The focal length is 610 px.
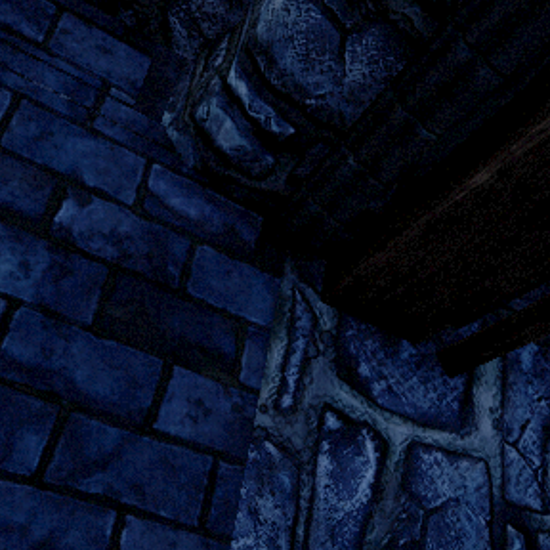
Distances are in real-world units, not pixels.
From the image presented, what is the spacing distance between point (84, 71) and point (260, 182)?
583mm

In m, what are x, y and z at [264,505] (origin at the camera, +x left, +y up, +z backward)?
(0.03, -0.56, -1.41)

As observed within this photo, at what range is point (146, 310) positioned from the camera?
4.95 feet

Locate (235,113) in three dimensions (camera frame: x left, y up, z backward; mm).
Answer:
(107, 406, -1636)

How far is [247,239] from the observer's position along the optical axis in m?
1.78

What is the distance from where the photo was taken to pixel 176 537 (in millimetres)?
1278

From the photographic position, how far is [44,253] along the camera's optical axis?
145 cm

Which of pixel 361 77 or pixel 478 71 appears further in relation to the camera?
pixel 361 77

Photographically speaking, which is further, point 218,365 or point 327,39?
point 218,365

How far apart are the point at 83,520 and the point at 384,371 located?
3.15 ft

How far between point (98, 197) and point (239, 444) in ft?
2.39

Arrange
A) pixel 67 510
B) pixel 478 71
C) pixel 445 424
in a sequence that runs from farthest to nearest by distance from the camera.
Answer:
pixel 445 424, pixel 478 71, pixel 67 510

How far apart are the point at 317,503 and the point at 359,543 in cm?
15

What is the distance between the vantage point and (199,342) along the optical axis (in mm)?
1541

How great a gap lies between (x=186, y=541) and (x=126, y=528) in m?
0.14

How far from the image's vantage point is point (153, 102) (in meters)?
5.61

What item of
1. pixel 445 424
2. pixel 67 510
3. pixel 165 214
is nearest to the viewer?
pixel 67 510

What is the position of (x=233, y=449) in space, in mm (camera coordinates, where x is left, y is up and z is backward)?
(103, -430, -1446)

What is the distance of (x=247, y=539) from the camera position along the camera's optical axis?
4.43ft

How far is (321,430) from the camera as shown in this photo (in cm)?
159

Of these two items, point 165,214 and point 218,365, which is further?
point 165,214

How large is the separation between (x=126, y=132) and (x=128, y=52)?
30 cm

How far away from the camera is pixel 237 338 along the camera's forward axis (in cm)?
160
